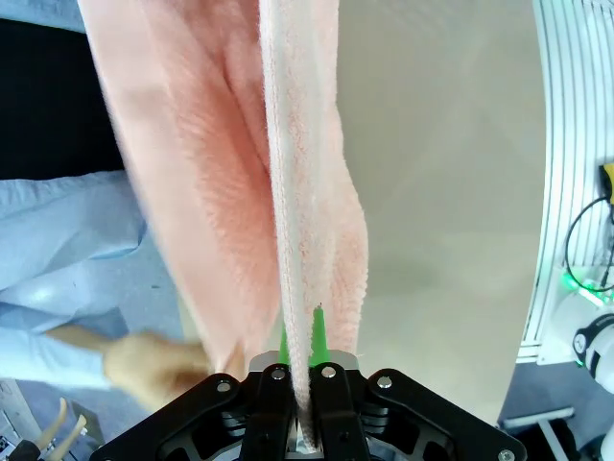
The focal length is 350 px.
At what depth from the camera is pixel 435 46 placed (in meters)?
0.411

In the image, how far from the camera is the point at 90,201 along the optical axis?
364 millimetres

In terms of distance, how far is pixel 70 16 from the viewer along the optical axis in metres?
0.311

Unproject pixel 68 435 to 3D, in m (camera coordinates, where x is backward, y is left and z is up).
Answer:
(-1.952, 1.871, -1.572)

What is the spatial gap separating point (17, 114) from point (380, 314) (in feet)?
1.871

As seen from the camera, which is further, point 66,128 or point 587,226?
point 587,226

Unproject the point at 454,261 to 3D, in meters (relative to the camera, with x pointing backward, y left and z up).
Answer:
(-0.484, -0.220, -0.039)

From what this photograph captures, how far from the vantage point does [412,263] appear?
495mm

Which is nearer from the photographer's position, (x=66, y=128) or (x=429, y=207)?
(x=66, y=128)

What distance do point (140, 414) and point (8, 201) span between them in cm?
215.7

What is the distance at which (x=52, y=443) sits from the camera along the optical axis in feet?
5.754

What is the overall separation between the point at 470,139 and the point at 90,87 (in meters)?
0.525

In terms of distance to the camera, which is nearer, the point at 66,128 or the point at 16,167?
the point at 16,167

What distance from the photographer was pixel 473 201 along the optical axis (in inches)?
18.03

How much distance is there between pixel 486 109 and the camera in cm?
42.2

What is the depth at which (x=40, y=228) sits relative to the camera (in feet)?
1.007

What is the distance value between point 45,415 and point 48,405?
213mm

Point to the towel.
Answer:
(289, 192)
